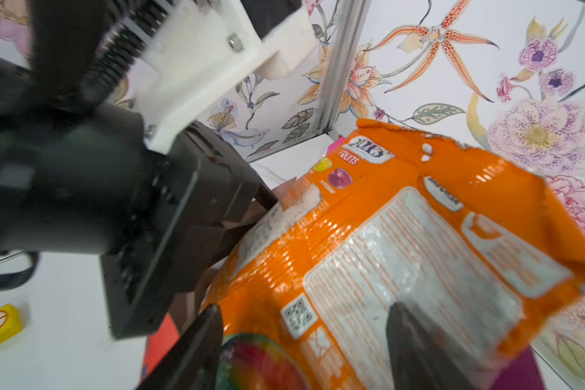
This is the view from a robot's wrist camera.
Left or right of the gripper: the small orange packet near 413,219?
In this image, the small orange packet near 413,219 sits on the gripper's right.
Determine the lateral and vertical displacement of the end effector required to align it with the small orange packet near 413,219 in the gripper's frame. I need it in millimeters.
To line the gripper up with the small orange packet near 413,219 in its own frame, it should move 44 mm to the right and 20 mm up.
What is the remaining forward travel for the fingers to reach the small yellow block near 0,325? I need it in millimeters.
The approach-axis offset between the TCP and the small yellow block near 0,325 is 133 mm.
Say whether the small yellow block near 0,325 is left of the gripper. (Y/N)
Y
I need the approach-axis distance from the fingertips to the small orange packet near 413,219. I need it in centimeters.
Projected onto the approach axis, the distance from the fingertips to the small orange packet near 413,219 comes to 2.8 cm.
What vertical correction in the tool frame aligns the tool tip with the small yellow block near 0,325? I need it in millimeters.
In the gripper's frame, the vertical correction needed to align with the small yellow block near 0,325 is 198 mm down.
